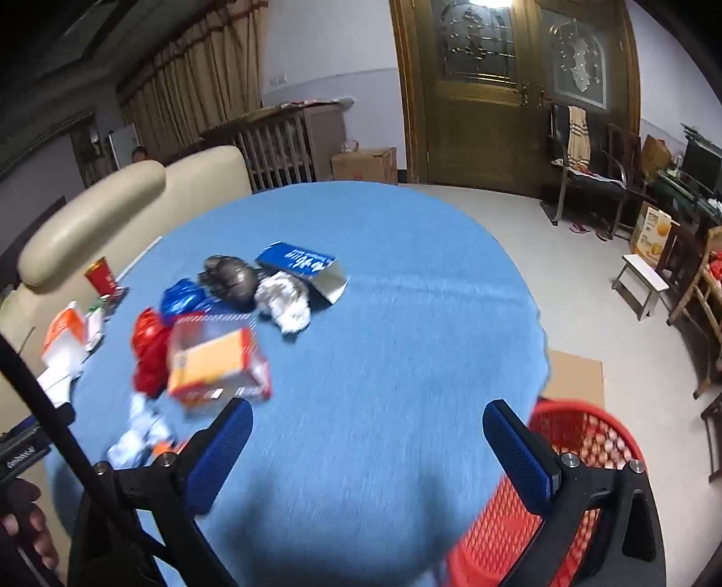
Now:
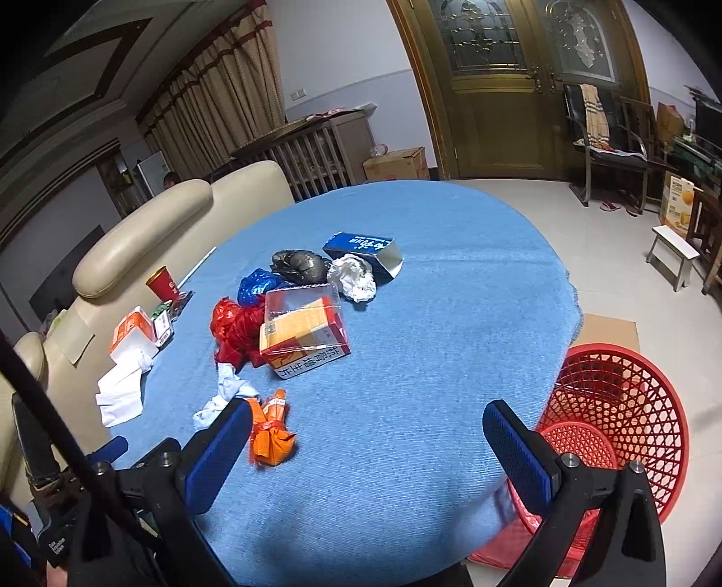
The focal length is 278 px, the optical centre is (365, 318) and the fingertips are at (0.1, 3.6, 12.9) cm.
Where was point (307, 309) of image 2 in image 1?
[223, 343]
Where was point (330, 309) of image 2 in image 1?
[246, 352]
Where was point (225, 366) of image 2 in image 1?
[137, 398]
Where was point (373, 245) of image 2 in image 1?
[311, 265]
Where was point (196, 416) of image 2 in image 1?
[113, 449]
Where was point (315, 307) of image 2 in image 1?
[231, 343]
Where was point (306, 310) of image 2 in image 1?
[221, 345]
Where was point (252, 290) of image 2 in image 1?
[172, 306]
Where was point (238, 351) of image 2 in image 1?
[156, 377]
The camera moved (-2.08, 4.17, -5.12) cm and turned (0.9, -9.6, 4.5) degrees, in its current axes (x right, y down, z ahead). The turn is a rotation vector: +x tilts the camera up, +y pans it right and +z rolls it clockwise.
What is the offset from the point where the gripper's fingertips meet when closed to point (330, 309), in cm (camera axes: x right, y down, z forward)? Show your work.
Same point in image 1: (246, 352)
Lens distortion: small
With the camera's turn undone = (246, 352) rotated by (-0.9, 9.6, -4.5) degrees = (301, 361)
Shift in y = 361 - 309 = 52 px
Pixels from centre = 361 - 318 = 43 px
Depth = (focal length · move down - pixels from centre · move ahead) / shift = (278 · 4.17 - 43 · (-5.12)) / 52 = (1159.26 - (-220.16)) / 52 = 1379.42 / 52 = 26.5 cm
Right of the camera = (x - centre x) · depth / focal length = (330 - 365) · 26.5 / 278 = -3.3 cm
Down from the camera = (y - centre y) · depth / focal length = (309 - 318) · 26.5 / 278 = -0.9 cm
From the fingertips = (right, down, depth) - fingertips = (-3.3, -0.9, 26.5) - (0.1, 3.6, 12.9) = (-3.4, -4.5, 13.6) cm
Is that point where the fingertips would close? no
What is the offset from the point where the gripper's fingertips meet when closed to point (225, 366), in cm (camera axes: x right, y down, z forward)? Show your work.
Same point in image 1: (137, 398)
Lens distortion: too large to triangulate
Depth by eye ≈ 26.3 cm
Right of the camera ≈ -14.7 cm
Down from the camera ≈ 5.1 cm
From the fingertips = (right, down, depth) - fingertips = (-14.7, 5.1, 26.3) - (0.1, 3.6, 12.9) = (-14.8, 1.5, 13.4) cm
Is that point where the fingertips would close? no
